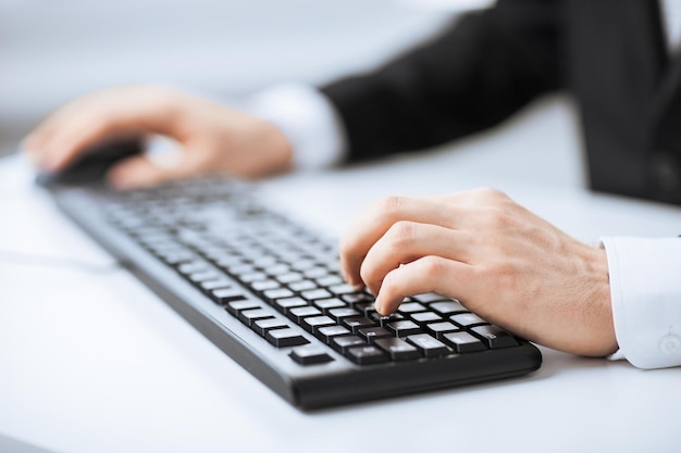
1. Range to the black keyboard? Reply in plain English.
The black keyboard is at a depth of 808mm.
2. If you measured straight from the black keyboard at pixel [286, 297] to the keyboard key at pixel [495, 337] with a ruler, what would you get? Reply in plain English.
A straight line from the black keyboard at pixel [286, 297] to the keyboard key at pixel [495, 337] would be 130mm long.
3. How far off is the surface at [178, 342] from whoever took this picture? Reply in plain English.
Along the camera's viewing axis, the surface at [178, 342] is 801mm out.
